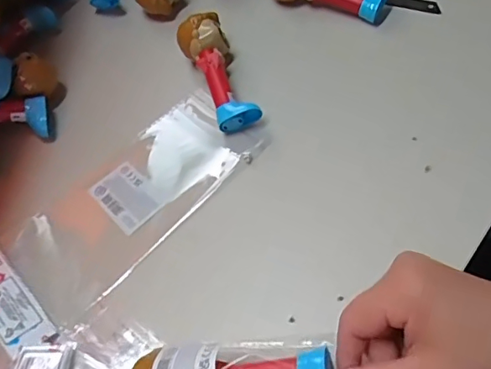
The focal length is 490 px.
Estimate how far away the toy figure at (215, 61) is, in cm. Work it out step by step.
Edges: (191, 15), (243, 130)
Physical size ≈ 11.3 cm
Size in pixels = √((243 - 191)² + (130 - 15)²) = 126 px
Depth = focal length · physical size / size in pixels = 490 · 11.3 / 126 = 43.9 cm
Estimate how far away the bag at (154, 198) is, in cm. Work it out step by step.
Edges: (49, 313), (263, 128)
Physical size ≈ 22.9 cm
Size in pixels = √((263 - 49)² + (313 - 128)²) = 283 px
Depth = focal length · physical size / size in pixels = 490 · 22.9 / 283 = 39.7 cm
